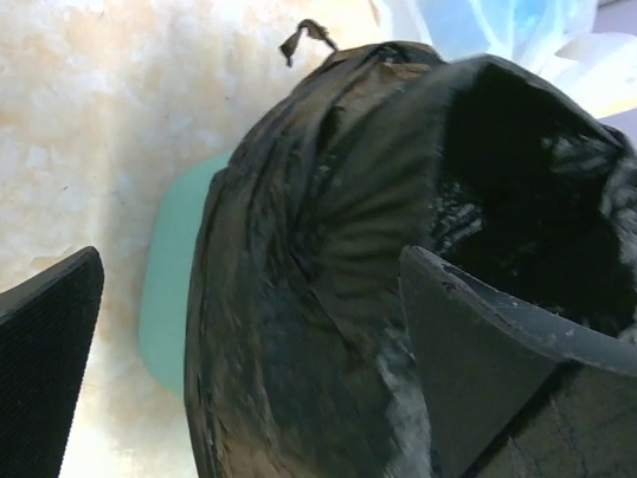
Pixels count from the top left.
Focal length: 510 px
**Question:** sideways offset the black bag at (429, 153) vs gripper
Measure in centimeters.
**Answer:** right: 6.5 cm

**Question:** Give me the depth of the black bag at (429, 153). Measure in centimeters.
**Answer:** 18.6 cm

